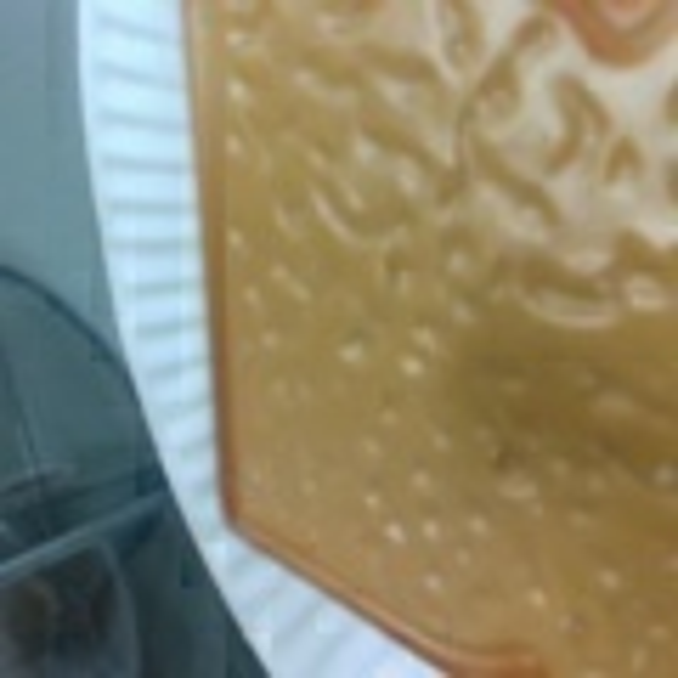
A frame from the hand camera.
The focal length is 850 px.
**Farther one, pixel [387, 454] or pixel [488, 104]?**
Pixel [387, 454].

**what depth is pixel [358, 437] at
No need to be exact.**
10 cm.

**I need to know which of pixel [652, 358] and pixel [494, 641] is farther from the camera.**
Pixel [494, 641].

**What depth does the camera see pixel [387, 274] at? No need to be exact.**
9 cm.

**depth from camera for pixel [437, 115]
No need to be exact.**
8 cm.

